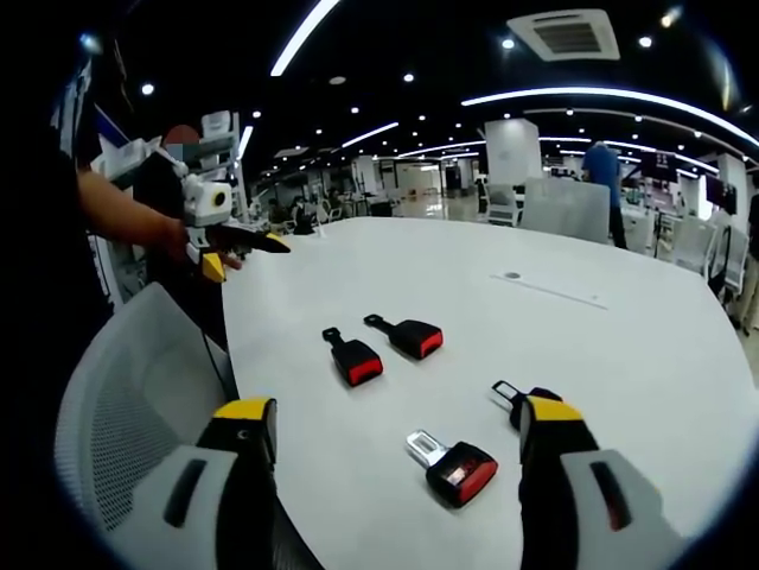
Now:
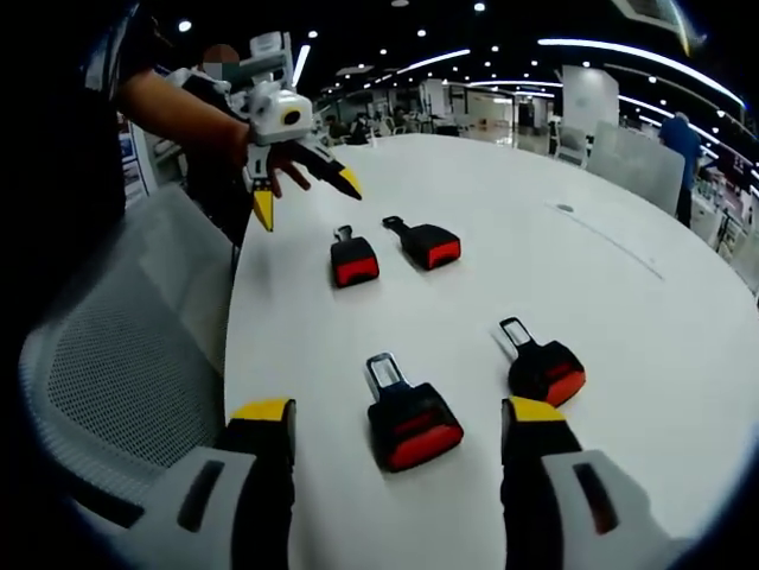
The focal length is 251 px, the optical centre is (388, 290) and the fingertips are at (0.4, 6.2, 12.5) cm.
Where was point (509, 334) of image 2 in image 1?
[501, 393]
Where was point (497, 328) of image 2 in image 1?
[491, 391]
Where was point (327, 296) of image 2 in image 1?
[345, 396]
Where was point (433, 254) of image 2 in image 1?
[424, 346]
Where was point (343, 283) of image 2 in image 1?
[354, 383]
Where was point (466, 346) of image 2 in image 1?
[471, 411]
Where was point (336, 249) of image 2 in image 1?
[338, 355]
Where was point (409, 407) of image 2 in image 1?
[456, 460]
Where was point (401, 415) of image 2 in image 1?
[451, 467]
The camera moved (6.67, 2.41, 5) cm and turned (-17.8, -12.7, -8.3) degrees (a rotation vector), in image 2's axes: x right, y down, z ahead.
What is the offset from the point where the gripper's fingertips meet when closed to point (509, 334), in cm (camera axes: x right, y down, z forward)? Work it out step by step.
In image 1: (501, 393)
Lens distortion: too large to triangulate
Depth ≈ 18.8 cm
Right of the camera ≈ 10.0 cm
Down from the camera ≈ 3.6 cm
Offset = (right, down, depth) − fingertips = (10.0, 3.6, 18.8) − (0.4, 6.2, 12.5) = (9.6, -2.6, 6.3) cm
If I closed now, would that point be between the fingertips? no
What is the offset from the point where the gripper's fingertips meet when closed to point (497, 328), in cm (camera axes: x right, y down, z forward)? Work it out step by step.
In image 1: (491, 391)
Lens distortion: too large to triangulate
Depth ≈ 20.8 cm
Right of the camera ≈ 9.8 cm
Down from the camera ≈ 3.4 cm
Offset = (right, down, depth) − fingertips = (9.8, 3.4, 20.8) − (0.4, 6.2, 12.5) = (9.4, -2.8, 8.3) cm
If I closed now, would that point be between the fingertips? no
